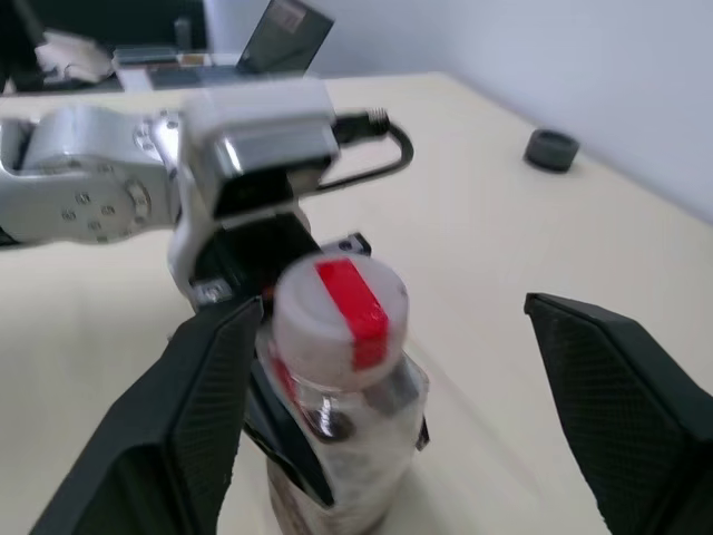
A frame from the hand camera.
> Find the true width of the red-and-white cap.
About 3.7 centimeters across.
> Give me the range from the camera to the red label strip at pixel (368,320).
About 11.9 centimeters from the camera.
